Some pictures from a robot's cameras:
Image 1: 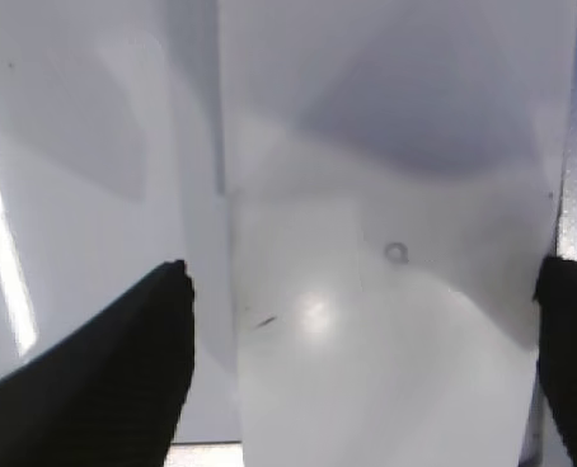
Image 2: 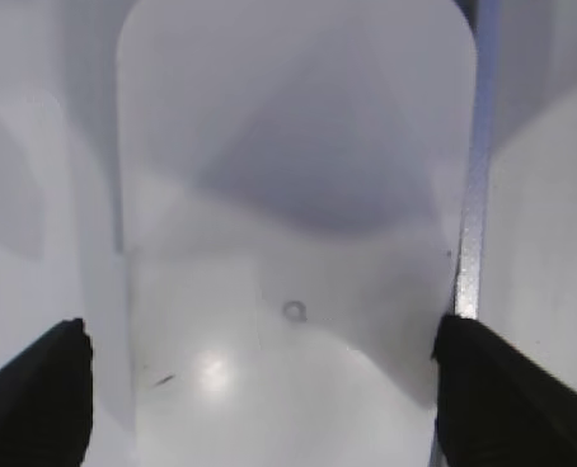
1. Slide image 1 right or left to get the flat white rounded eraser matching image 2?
left
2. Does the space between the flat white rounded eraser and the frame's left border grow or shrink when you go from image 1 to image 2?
shrink
